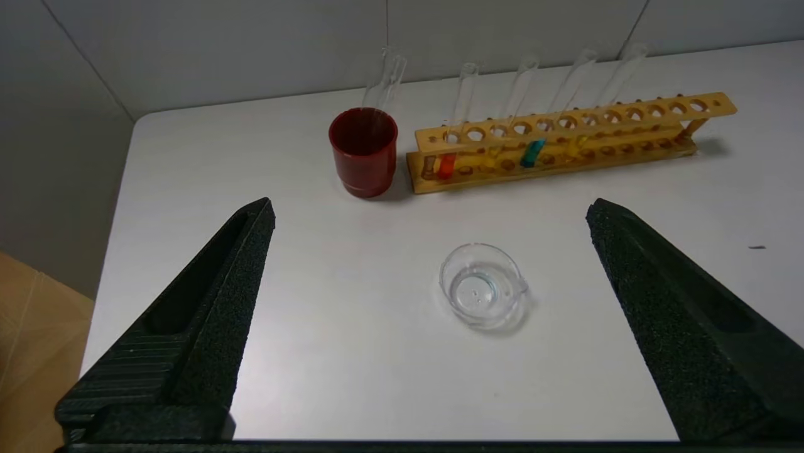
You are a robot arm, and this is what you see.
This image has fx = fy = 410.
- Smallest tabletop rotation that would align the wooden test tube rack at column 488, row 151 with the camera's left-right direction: 11 degrees
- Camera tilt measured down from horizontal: 61 degrees
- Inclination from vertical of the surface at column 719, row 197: 90 degrees
